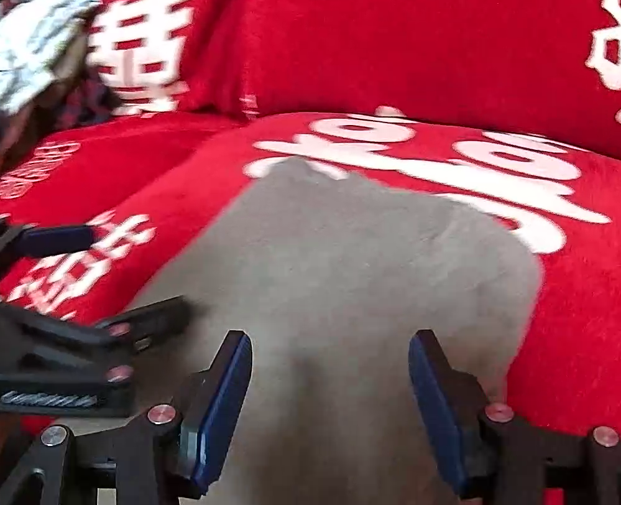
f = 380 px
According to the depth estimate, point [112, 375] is 11.7 cm from the camera.
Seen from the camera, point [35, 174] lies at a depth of 55.9 cm.
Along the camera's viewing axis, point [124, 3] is 62.3 cm out.
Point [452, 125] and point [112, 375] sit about 45.3 cm from each other.
